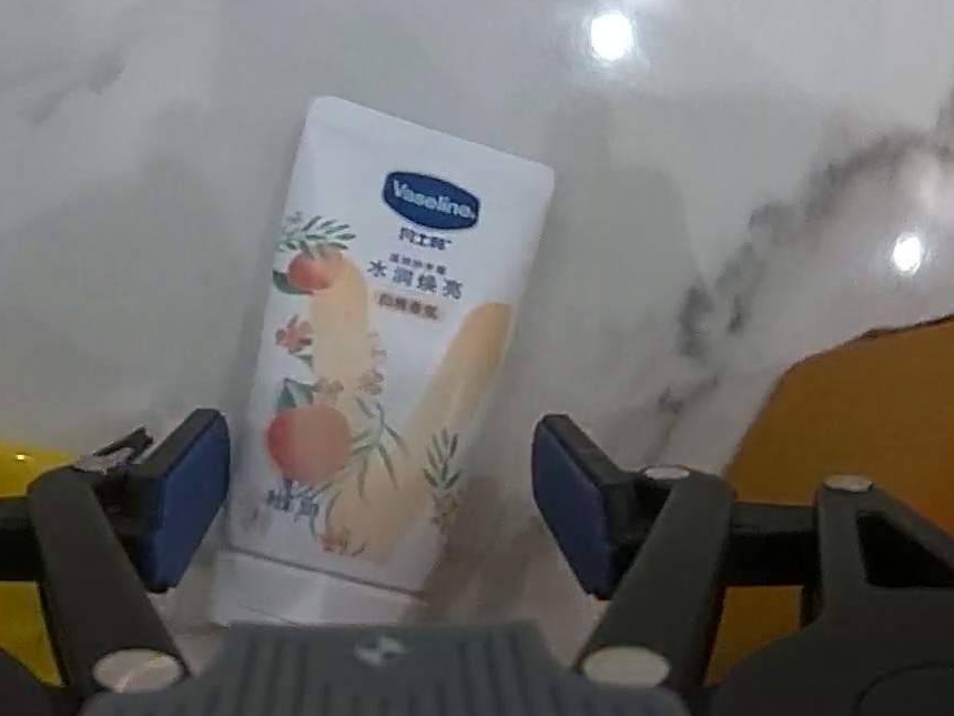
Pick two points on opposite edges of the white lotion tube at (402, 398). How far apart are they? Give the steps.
Real size ~ 4.6 cm
Edge pixels: (256, 354), (482, 423)
Size in pixels = sqrt((482 - 256)**2 + (423 - 354)**2) = 236 px
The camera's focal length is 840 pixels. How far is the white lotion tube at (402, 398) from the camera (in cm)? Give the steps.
Distance from the camera = focal length * real size / size in pixels = 840 * 4.6 / 236 = 16.4 cm
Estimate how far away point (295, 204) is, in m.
0.17
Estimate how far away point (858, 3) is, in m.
0.22
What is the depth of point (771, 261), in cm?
19.6
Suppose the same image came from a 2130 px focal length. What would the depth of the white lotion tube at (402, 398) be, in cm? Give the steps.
Distance from the camera = focal length * real size / size in pixels = 2130 * 4.6 / 236 = 41.5 cm
